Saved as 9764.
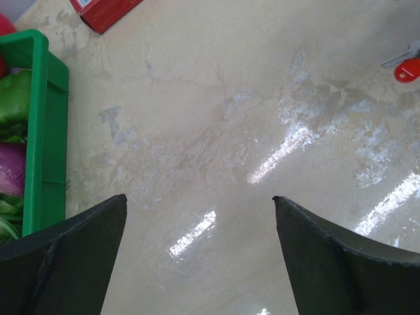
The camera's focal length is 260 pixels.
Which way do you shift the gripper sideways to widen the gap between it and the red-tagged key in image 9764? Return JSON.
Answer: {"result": "left"}
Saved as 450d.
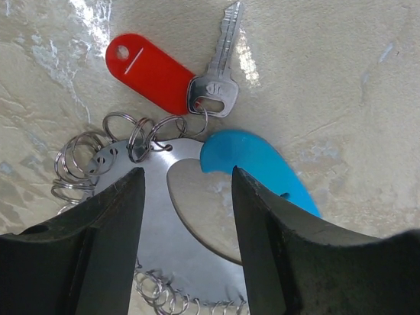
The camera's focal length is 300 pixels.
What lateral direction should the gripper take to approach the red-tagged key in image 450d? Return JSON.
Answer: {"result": "left"}
